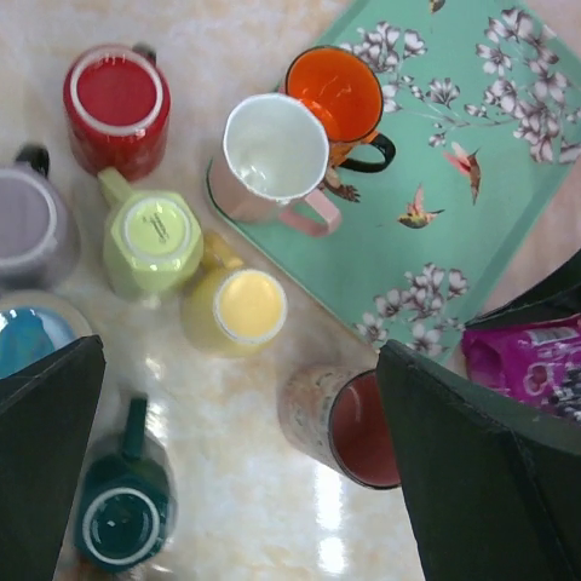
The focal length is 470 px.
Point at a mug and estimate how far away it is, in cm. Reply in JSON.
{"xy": [269, 166], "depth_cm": 39.0}
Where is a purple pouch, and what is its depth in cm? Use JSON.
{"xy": [538, 363], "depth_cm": 44.0}
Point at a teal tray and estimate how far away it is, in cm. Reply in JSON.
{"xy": [476, 75], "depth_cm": 54.0}
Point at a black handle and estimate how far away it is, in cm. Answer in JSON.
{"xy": [381, 142], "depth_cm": 41.2}
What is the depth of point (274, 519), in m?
0.433
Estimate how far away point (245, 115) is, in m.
0.357
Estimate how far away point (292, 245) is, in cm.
46.7
